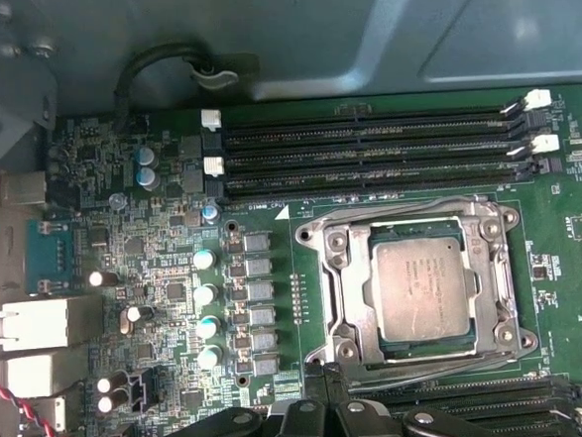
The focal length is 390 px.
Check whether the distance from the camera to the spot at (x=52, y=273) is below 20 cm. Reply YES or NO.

YES

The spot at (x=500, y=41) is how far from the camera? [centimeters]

Roughly 15.1 cm

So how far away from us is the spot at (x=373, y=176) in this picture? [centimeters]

Roughly 17.8 cm

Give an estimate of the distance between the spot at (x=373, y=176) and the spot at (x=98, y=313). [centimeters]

Roughly 13.3 cm

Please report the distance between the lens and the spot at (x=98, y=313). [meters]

Roughly 0.165 m

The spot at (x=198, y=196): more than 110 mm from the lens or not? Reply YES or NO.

YES

